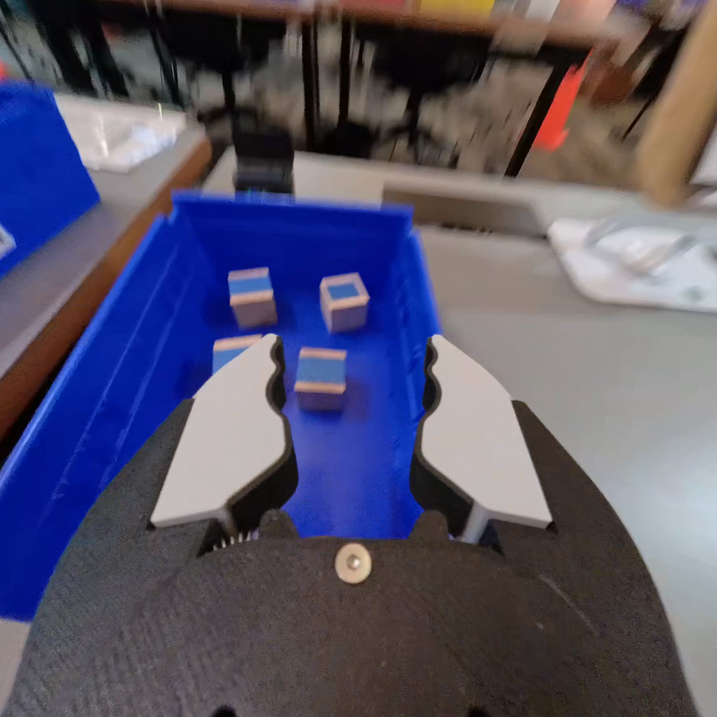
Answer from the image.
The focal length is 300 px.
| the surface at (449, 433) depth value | 79mm |
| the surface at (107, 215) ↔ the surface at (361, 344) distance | 338mm |
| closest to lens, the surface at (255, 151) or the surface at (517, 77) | the surface at (255, 151) |
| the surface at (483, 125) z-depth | 2547mm |
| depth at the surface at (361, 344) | 312mm |
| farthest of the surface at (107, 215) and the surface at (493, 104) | the surface at (493, 104) |
